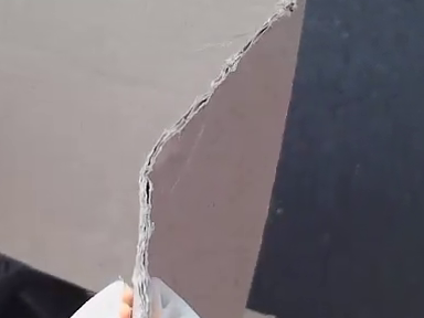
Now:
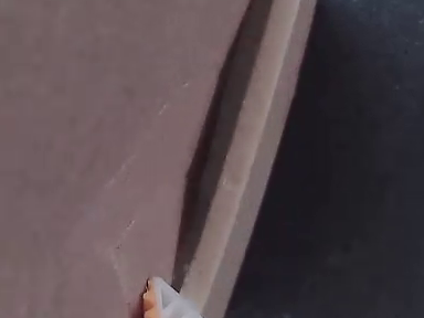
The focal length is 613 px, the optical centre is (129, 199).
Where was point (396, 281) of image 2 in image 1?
out of view
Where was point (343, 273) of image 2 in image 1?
out of view
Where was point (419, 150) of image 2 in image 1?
out of view
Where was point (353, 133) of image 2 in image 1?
out of view
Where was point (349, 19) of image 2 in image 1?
out of view
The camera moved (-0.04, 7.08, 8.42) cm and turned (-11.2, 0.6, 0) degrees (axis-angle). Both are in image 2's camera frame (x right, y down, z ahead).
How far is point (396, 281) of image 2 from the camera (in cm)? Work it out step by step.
Same point in image 1: out of view, so can't triangulate
Estimated depth ≈ 19.8 cm
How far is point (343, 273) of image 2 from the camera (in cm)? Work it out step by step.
Same point in image 1: out of view, so can't triangulate
Estimated depth ≈ 20.4 cm
